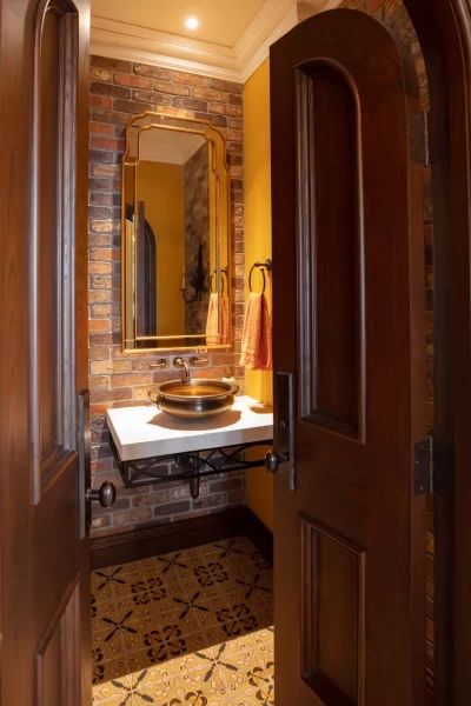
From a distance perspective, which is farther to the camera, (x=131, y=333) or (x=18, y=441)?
(x=131, y=333)

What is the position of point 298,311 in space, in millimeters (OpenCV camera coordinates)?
(160, -106, 1123)

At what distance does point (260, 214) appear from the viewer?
2.36 m

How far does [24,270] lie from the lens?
0.56 meters

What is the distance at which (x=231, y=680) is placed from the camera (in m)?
1.60

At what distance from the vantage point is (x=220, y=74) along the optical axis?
2.45 m

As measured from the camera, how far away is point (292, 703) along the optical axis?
118 cm

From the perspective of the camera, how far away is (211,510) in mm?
2586

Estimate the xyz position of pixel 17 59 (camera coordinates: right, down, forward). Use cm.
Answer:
(-26, -35, 53)

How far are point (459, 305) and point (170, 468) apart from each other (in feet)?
6.43

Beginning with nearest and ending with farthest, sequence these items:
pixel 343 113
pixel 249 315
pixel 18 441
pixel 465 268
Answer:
pixel 18 441, pixel 465 268, pixel 343 113, pixel 249 315

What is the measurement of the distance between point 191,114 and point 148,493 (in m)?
2.09

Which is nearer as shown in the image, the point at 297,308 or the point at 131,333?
the point at 297,308

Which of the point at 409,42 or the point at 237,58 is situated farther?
the point at 237,58

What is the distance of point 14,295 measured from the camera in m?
0.54

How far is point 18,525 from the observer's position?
0.54 m

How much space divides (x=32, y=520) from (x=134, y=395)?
5.89 ft

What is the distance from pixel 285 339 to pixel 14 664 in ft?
2.84

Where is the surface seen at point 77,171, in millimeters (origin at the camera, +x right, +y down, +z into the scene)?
(-282, -324, 789)

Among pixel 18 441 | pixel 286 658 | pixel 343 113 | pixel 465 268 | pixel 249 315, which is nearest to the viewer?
pixel 18 441

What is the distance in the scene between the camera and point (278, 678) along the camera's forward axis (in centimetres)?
126

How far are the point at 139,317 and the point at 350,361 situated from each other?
1.55 metres

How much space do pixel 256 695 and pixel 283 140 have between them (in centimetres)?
178
